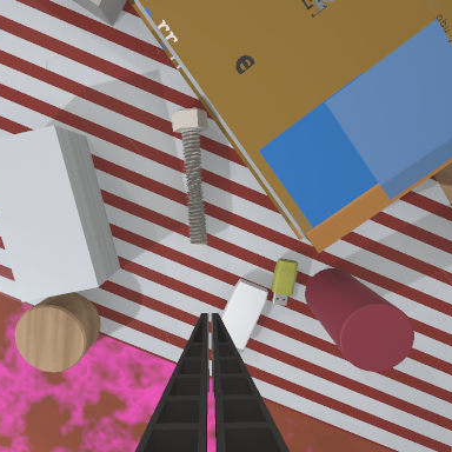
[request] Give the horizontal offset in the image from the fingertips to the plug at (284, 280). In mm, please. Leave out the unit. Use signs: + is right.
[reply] 41
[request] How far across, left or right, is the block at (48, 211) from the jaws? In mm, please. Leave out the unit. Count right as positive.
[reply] -74
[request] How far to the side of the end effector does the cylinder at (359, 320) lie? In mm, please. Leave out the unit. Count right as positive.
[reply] 60
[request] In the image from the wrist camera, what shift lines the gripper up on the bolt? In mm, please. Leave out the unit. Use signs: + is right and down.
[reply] -10, -86
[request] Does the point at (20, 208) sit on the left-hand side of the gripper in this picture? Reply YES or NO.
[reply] YES
